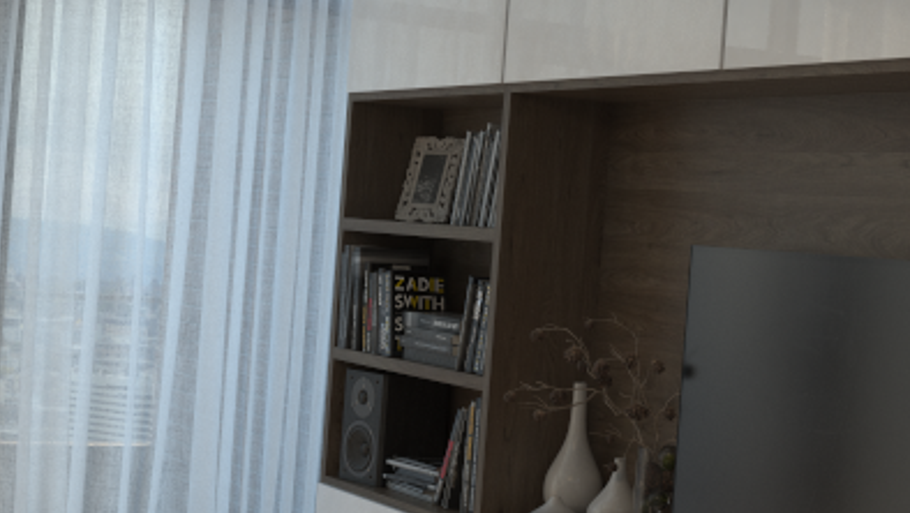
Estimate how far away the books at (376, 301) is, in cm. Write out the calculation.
Edge pixels: (381, 249), (381, 355)
Real size: about 32.1 cm
Apparent size = 355 - 249 = 106 px
Focal length: about 2050 px
Distance from the camera = focal length * real size / apparent size = 2050 * 32.1 / 106 = 620.8 cm
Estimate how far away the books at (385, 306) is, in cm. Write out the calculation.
Edge pixels: (389, 265), (387, 356)
Real size: about 27.2 cm
Apparent size = sqrt((389 - 387)^2 + (356 - 265)^2) = 91 px
Distance from the camera = focal length * real size / apparent size = 2050 * 27.2 / 91 = 612.7 cm
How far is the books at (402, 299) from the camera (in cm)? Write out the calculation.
Edge pixels: (399, 267), (399, 357)
Real size: about 26.6 cm
Apparent size = 357 - 267 = 90 px
Distance from the camera = focal length * real size / apparent size = 2050 * 26.6 / 90 = 605.9 cm
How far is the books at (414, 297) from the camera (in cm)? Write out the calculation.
Edge pixels: (400, 267), (400, 357)
Real size: about 26.1 cm
Apparent size = 357 - 267 = 90 px
Distance from the camera = focal length * real size / apparent size = 2050 * 26.1 / 90 = 594.5 cm
